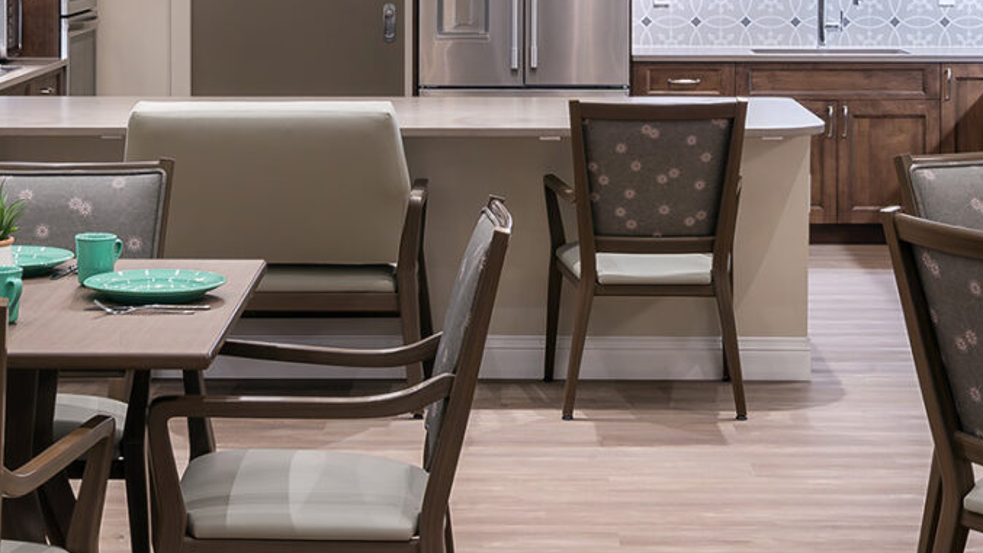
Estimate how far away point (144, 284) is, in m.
3.225
